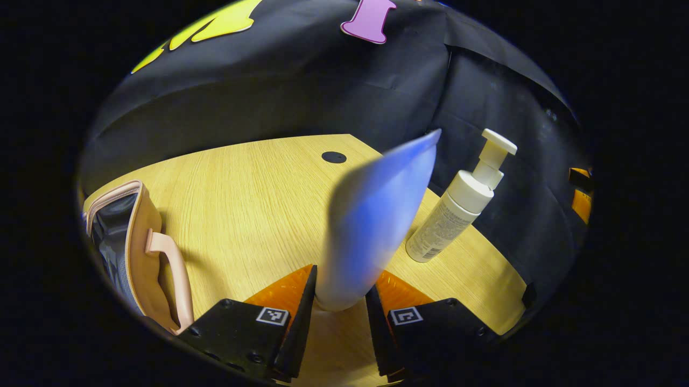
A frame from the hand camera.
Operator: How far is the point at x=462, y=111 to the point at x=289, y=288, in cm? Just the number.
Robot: 70.5
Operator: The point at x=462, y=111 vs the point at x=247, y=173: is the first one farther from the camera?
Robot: yes
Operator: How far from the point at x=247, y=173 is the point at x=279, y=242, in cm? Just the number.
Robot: 14.7
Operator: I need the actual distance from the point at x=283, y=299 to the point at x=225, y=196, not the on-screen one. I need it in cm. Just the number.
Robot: 18.8
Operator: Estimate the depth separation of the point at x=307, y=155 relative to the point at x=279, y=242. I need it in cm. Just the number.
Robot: 14.0
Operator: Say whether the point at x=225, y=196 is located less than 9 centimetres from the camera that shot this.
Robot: no
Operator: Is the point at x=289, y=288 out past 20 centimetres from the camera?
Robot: no
